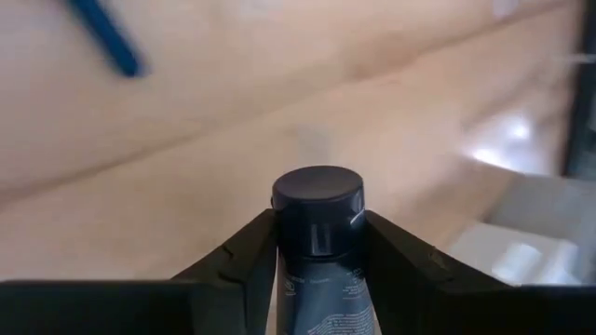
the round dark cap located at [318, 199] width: 26mm.
